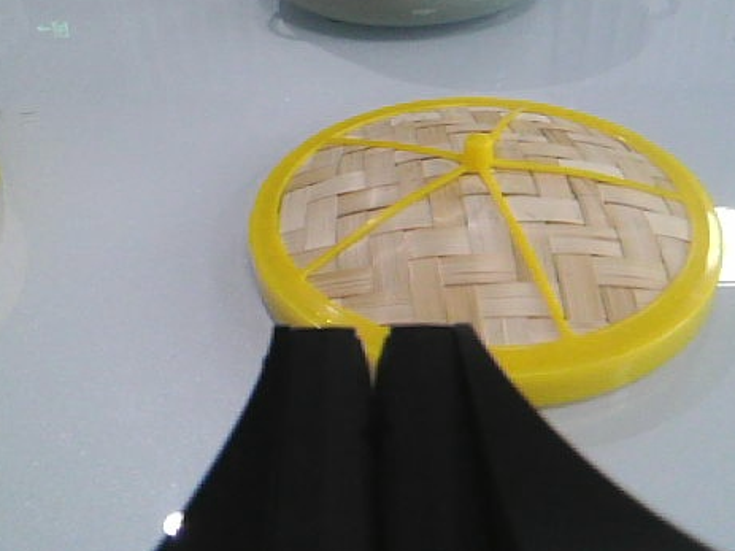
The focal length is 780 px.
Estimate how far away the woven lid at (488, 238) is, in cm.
36.8
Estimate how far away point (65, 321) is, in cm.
35.7
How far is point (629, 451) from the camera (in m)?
0.289
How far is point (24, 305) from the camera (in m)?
0.366
